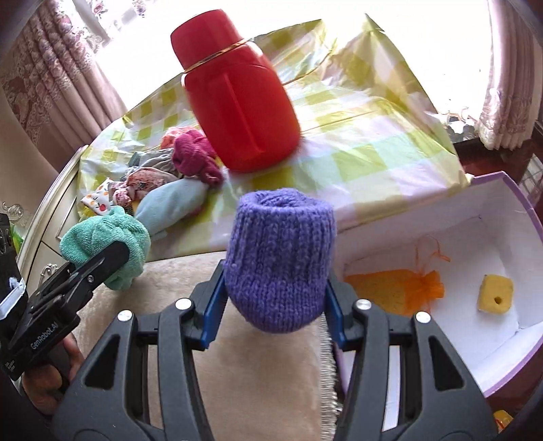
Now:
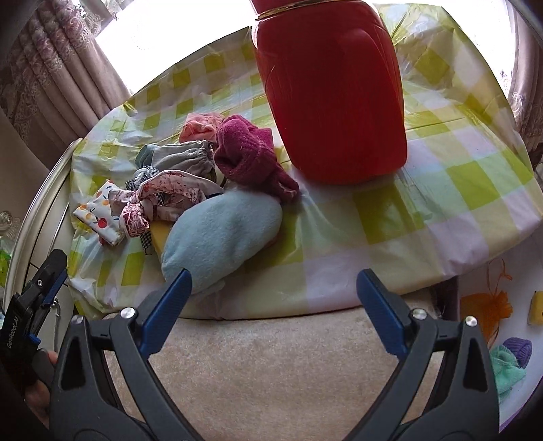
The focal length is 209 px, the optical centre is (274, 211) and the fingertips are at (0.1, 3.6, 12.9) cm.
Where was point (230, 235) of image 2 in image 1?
[171, 203]
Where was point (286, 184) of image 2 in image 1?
[211, 173]
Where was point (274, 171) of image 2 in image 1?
[204, 166]
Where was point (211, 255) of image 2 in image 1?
[159, 213]
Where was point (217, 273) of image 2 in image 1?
[161, 225]
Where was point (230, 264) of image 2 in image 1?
[169, 219]
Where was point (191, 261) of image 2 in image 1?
[147, 216]
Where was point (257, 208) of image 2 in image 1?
[189, 188]
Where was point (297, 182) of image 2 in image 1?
[221, 172]
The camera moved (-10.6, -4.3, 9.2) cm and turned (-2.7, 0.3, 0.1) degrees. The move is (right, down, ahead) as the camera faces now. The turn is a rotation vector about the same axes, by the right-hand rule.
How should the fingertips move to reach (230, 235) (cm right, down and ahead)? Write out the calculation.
Same point in image 1: (171, 203)
Lens distortion: too large to triangulate
Estimated depth ≈ 16.6 cm
Right of the camera = (x - centre x) · depth / focal length = (230 - 274) · 16.6 / 209 = -3.5 cm
Down from the camera = (y - centre y) · depth / focal length = (235 - 211) · 16.6 / 209 = 1.9 cm
Offset = (right, down, depth) - fingertips = (-3.5, 1.9, 16.6) - (0.1, 3.6, 12.9) = (-3.6, -1.7, 3.7) cm
Between the fingers? no
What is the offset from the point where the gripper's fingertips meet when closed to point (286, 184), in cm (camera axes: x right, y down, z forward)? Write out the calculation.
Same point in image 1: (211, 173)
Lens distortion: small
With the camera's turn undone = (211, 173) rotated by (2.7, -0.3, -0.1) degrees = (209, 163)
Disparity in x = 209 - 286 = -77 px
Pixels from centre = 209 - 274 = -65 px
Depth = (focal length · move right - pixels from centre · move ahead) / disparity = (209 · (-10.6) - (-65) · 9.2) / (-77) = (-2215.4 - (-598)) / (-77) = -1617.4 / (-77) = 21.0 cm
Right of the camera = (x - centre x) · depth / focal length = (286 - 274) · 21.0 / 209 = 1.2 cm
Down from the camera = (y - centre y) · depth / focal length = (184 - 211) · 21.0 / 209 = -2.7 cm
Offset = (right, down, depth) - fingertips = (1.2, -2.7, 21.0) - (0.1, 3.6, 12.9) = (1.1, -6.3, 8.1) cm
Between the fingers? no
